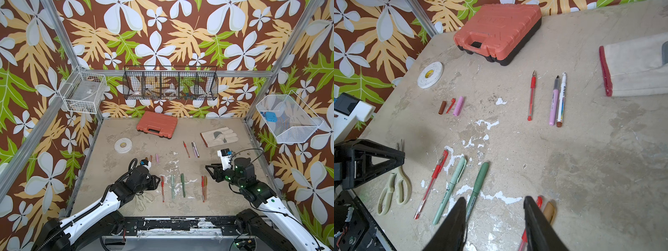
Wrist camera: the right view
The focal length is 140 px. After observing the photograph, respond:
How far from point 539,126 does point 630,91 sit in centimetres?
16.7

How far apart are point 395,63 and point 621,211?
35.22 inches

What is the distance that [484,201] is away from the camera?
273mm

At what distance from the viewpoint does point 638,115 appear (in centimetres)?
25.4

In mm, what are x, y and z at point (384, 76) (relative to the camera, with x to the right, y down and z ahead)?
(-539, -210, 619)

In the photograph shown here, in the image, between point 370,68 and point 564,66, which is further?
point 370,68

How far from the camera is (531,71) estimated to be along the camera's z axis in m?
0.38

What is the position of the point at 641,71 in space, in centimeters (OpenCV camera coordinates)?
(25.9, -9.4, 27.4)

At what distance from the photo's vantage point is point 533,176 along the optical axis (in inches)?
10.42

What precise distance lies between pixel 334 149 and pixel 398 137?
268 millimetres

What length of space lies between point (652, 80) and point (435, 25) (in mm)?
884

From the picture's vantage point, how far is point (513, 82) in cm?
38.4

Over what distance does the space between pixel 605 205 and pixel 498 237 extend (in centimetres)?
17.3

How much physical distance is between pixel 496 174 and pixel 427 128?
271 millimetres

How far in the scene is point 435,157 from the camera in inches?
14.27

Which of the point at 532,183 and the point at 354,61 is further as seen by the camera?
the point at 354,61

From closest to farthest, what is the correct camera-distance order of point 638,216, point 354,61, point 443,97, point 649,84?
1. point 638,216
2. point 649,84
3. point 443,97
4. point 354,61

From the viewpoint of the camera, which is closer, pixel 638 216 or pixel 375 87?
pixel 638 216

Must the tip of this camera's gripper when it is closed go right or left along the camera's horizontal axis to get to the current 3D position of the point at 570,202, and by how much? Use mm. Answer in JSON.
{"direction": "right", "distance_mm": 116}

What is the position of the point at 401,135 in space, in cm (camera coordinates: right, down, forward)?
(-33.4, 3.2, 45.2)

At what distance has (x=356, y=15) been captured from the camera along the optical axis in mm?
506

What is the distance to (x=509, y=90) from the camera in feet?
1.24

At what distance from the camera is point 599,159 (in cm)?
24.3

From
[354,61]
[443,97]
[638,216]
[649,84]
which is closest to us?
[638,216]

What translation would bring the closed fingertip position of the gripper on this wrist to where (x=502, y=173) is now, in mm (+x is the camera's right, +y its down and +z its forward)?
(10, 39, 191)

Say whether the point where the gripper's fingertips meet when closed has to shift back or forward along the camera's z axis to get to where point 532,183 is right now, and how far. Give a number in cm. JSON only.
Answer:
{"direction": "forward", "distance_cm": 16.7}

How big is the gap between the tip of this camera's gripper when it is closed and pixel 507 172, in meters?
0.20
